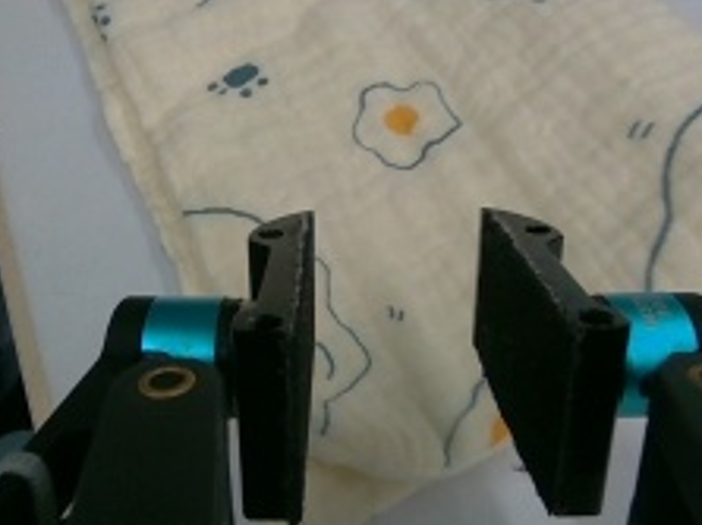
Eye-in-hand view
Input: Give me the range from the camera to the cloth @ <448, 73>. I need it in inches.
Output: It's about 7.4 inches away.
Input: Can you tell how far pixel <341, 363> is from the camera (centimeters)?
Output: 14.7 centimeters, roughly.
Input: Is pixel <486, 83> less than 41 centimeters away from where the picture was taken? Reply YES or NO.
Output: YES
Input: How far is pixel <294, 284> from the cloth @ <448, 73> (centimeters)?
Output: About 12.4 centimeters apart.
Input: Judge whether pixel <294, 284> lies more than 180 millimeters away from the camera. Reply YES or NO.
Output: NO
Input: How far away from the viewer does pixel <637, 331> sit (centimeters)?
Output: About 7.7 centimeters.
